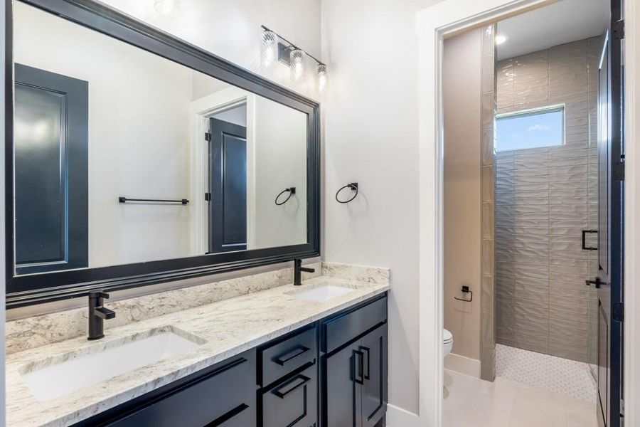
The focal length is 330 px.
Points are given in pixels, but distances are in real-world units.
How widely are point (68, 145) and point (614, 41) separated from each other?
86.6 inches

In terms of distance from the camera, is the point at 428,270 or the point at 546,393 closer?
the point at 428,270

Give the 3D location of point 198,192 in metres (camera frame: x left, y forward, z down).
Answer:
(0.58, 1.56, -0.10)

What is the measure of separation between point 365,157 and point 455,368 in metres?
1.89

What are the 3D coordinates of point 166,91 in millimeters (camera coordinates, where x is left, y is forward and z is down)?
(679, 1445, -538)

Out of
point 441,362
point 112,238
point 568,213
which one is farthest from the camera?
point 568,213

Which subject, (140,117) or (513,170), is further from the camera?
(513,170)

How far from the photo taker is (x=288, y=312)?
142cm

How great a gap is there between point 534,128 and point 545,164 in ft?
1.28

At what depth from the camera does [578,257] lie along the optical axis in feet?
9.19

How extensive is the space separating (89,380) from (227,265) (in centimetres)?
74

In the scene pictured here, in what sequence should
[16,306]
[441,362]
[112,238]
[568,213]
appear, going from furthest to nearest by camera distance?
[568,213]
[441,362]
[112,238]
[16,306]

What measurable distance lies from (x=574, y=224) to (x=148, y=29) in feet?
10.9

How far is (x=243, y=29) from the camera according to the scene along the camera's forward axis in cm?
172

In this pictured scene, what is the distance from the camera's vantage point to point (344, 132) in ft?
7.02

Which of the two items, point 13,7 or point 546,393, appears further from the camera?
point 546,393

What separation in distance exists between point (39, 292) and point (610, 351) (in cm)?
226

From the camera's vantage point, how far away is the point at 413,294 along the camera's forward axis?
1861mm

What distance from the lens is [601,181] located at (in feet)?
5.67

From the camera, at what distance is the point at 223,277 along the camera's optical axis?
1.64 metres

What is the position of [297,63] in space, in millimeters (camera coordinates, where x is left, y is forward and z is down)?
(137, 2004, -915)

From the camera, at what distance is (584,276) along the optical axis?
110 inches

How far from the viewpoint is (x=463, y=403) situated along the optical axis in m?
2.22
